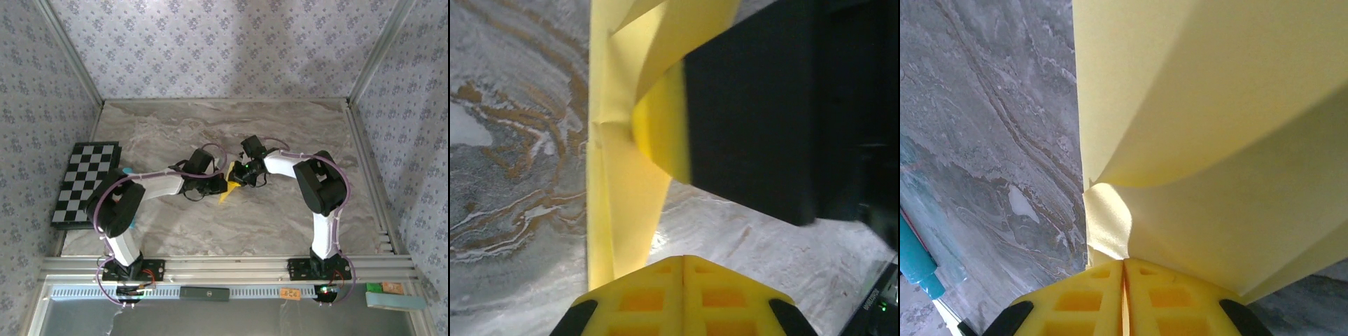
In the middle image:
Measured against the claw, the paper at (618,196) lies left.
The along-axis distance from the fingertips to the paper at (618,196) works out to 3 cm.
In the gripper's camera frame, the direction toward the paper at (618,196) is up.
